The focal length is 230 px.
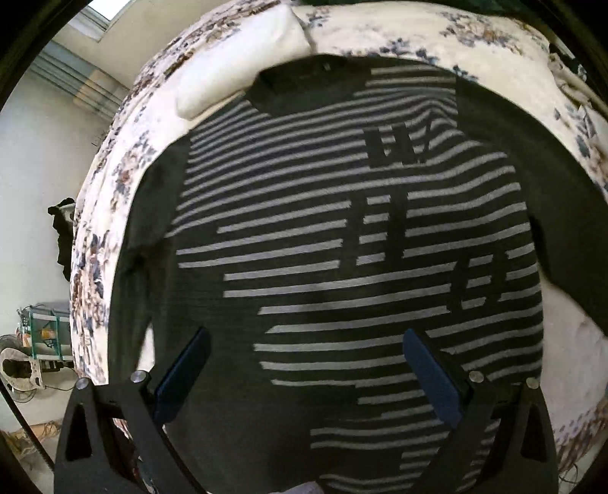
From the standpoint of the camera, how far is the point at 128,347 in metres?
0.267

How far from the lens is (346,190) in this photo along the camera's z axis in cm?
20.5

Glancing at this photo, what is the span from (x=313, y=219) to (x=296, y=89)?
0.196 m

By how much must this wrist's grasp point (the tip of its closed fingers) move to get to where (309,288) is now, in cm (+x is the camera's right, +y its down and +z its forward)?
(0.4, -0.7, 6.6)

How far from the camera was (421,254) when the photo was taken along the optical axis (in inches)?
6.76

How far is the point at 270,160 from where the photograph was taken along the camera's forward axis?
239 millimetres

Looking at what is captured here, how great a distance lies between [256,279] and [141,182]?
0.277m

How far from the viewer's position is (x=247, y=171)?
0.246 m

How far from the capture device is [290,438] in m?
0.168

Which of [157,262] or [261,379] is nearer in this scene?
[261,379]

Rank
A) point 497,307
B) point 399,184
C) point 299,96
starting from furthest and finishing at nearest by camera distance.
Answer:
point 299,96, point 399,184, point 497,307

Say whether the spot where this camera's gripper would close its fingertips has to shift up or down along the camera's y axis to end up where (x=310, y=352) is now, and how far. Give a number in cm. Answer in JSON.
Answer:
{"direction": "down", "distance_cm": 4.5}

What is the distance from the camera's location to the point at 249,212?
0.766ft

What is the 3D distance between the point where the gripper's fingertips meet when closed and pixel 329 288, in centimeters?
6.5

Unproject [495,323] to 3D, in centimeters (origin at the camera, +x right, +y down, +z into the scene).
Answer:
(15.5, 5.5, 13.6)

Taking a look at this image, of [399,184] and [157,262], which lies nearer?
[399,184]

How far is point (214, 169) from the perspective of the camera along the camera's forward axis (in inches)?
10.45

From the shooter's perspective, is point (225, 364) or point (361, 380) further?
point (225, 364)

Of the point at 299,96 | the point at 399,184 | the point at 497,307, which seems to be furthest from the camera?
the point at 299,96

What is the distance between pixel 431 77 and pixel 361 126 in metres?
0.129

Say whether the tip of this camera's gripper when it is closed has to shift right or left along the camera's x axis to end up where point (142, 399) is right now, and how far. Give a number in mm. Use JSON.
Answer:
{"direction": "left", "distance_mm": 54}

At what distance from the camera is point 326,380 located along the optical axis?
0.174 metres

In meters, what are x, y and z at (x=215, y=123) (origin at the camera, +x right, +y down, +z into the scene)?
(-0.132, -0.197, 0.287)

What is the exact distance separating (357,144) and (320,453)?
30.1 cm

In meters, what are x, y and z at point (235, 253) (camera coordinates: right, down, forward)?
(-0.071, -0.003, 0.229)

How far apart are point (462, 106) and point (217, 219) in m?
0.310

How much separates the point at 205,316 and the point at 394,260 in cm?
19.3
